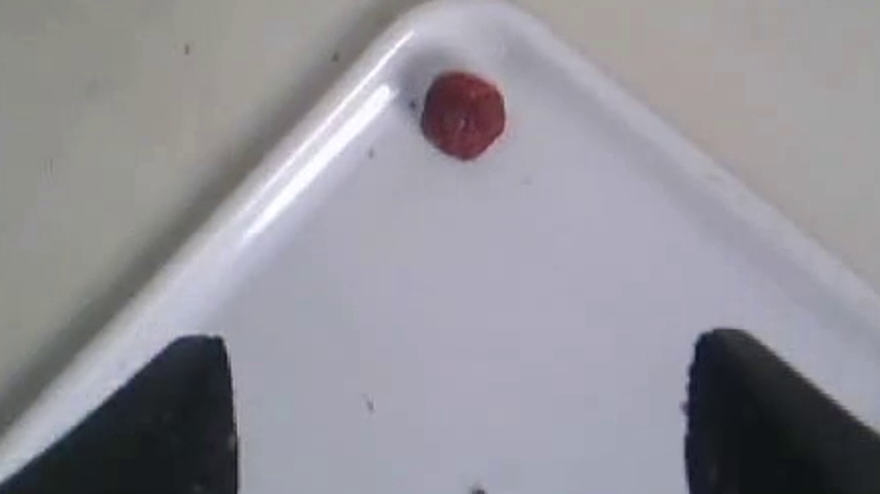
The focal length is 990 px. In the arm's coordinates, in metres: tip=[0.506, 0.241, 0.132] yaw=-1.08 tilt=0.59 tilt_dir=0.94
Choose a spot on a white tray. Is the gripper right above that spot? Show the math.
White tray: at (441, 324)
Spot straight below the gripper: (607, 349)
Error right in the picture ≈ -0.046 m
Error up in the picture ≈ 0.005 m
Picture right, in the arm's axes = (cos(yaw), sin(yaw)) = (cos(-1.08), sin(-1.08)) = (0.471, -0.882)
Picture up, in the arm's axes = (-sin(yaw), cos(yaw)) = (0.882, 0.471)
Move = error right · picture right + error up · picture up = -0.046 · (0.471, -0.882) + 0.005 · (0.882, 0.471) = (-0.017, 0.043) m
Target = tip + move = (0.506, 0.241) + (-0.017, 0.043) = (0.489, 0.284) m
Length of the move = √((-0.017)² + 0.043²) = 0.046 m
Lined up (within 0.02 m)? 0.046 ≥ 0.02, so no
